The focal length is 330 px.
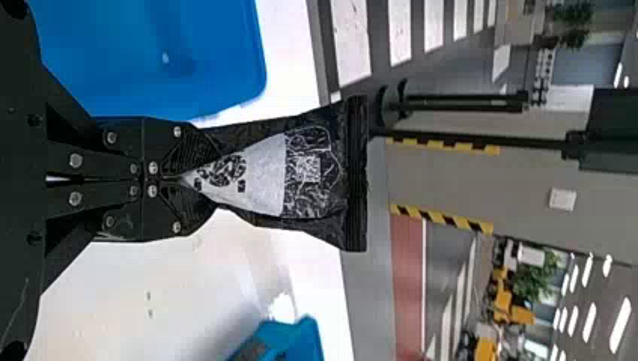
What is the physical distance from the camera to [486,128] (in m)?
2.26

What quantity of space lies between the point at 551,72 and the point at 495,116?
10.13 meters

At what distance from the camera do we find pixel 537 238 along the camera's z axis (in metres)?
2.14

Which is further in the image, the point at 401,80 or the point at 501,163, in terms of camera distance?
the point at 401,80

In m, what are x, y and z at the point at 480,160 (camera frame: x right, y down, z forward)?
(1.080, -0.128, 2.172)

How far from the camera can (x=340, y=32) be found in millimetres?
1830

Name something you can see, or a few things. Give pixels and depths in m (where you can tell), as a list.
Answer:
- packet (256,170)
- pole (480,136): 1.400 m

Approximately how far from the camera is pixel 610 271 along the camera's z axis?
6552 mm

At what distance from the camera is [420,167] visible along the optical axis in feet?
8.02

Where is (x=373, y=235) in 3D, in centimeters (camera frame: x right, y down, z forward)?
(43.6, 45.0, 260.6)

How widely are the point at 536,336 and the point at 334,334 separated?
385.52 inches

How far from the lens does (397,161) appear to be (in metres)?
2.54

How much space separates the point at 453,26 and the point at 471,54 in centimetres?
102.0

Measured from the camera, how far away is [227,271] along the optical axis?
416 millimetres

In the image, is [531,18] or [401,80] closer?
[401,80]

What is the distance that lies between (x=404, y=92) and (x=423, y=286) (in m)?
2.44

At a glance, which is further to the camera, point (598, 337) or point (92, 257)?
point (598, 337)

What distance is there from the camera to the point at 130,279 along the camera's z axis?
315 millimetres
